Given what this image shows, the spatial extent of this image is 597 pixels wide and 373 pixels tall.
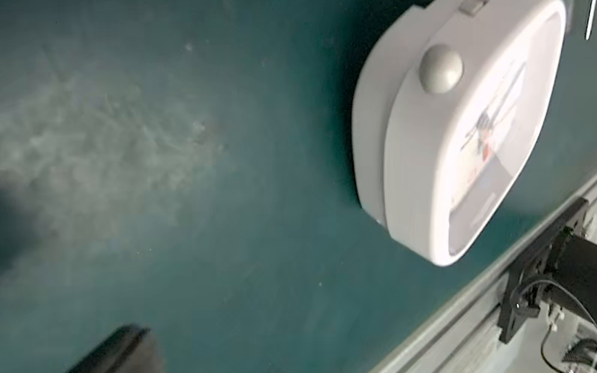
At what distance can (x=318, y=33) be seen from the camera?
0.148 metres

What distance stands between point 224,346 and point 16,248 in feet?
0.246

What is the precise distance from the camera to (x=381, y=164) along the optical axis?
0.162m

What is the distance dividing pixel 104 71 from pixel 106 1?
14 millimetres

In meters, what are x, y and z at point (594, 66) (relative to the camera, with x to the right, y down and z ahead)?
(0.254, -0.093, 0.387)

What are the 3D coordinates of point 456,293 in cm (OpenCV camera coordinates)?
(9.8, 6.1, 31.4)

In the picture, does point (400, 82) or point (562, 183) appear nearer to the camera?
point (400, 82)

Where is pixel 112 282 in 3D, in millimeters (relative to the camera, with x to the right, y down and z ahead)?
(-42, 19, 136)

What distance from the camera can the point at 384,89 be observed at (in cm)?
15.1

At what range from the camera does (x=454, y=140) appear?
14.0 centimetres

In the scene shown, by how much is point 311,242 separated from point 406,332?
0.117 metres

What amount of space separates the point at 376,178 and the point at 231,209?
4.7cm

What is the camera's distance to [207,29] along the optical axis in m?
0.123

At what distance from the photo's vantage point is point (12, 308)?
12.2cm

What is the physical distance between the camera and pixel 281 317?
19.0 cm

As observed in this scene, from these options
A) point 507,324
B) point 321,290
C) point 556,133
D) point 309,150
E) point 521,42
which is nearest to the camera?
point 521,42

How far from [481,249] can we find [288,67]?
0.224 metres

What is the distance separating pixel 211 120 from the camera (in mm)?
135

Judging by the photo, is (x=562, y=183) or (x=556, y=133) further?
(x=562, y=183)

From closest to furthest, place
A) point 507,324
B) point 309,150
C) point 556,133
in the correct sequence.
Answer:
point 309,150, point 556,133, point 507,324

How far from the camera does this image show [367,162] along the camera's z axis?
16.9 cm

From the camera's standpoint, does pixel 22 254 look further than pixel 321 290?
No

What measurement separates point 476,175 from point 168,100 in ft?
0.431
